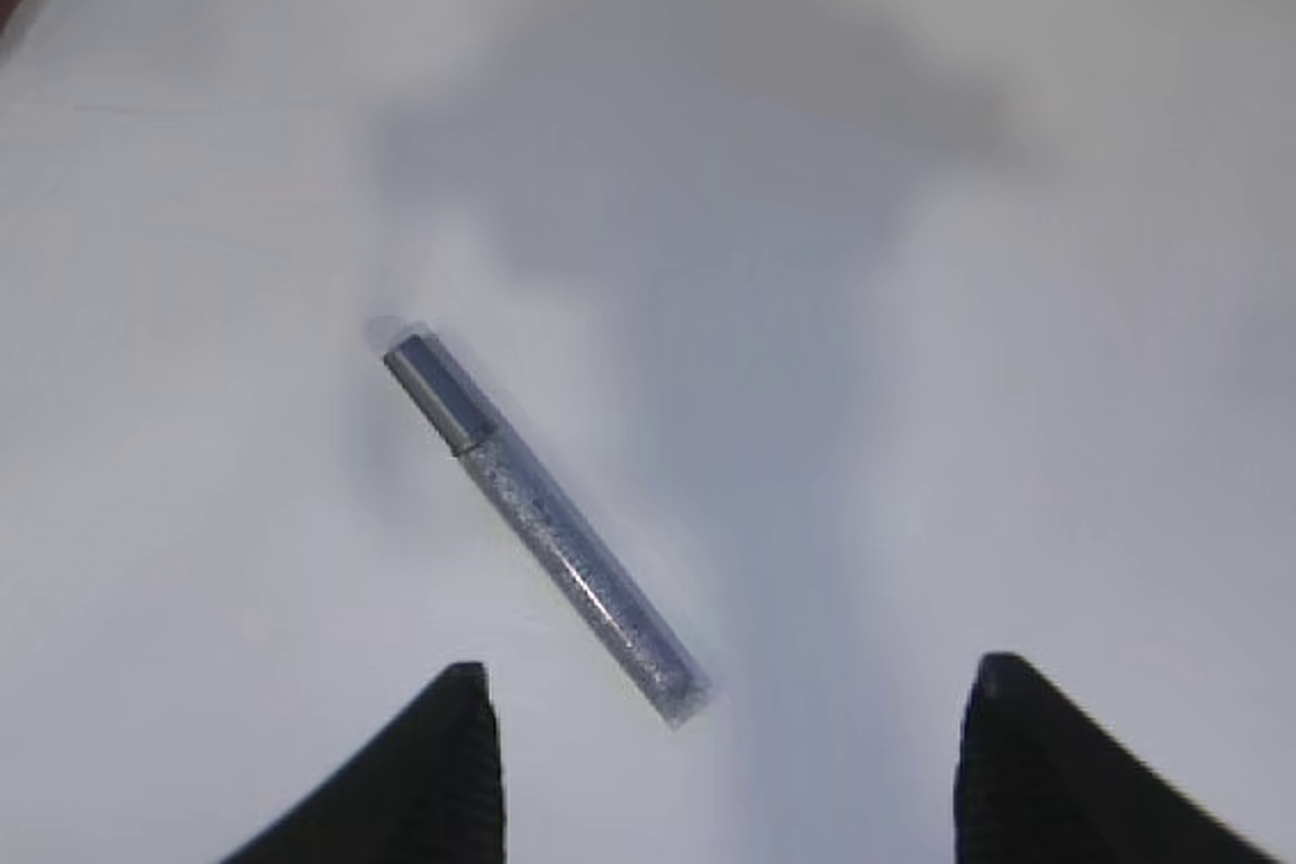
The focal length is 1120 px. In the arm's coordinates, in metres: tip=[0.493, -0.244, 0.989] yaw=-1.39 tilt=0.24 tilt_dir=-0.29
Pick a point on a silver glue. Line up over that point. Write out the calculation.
Silver glue: at (552, 533)
Spot straight below the gripper: (633, 400)
Offset right in the picture ~ -0.024 m
Offset up in the picture ~ -0.034 m
Picture right, in the arm's axes = (cos(yaw), sin(yaw)) = (cos(-1.39), sin(-1.39)) = (0.180, -0.984)
Picture up, in the arm's axes = (-sin(yaw), cos(yaw)) = (0.984, 0.180)
Move = offset right * picture right + offset up * picture up = -0.024 * (0.180, -0.984) + (-0.034) * (0.984, 0.180) = (-0.038, 0.017) m
New position = tip + move = (0.493, -0.244) + (-0.038, 0.017) = (0.455, -0.227) m
Distance to move = sqrt((-0.038)**2 + 0.017**2) = 0.042 m
Lined up before the move (within 0.02 m)? 0.042 >= 0.02, so no
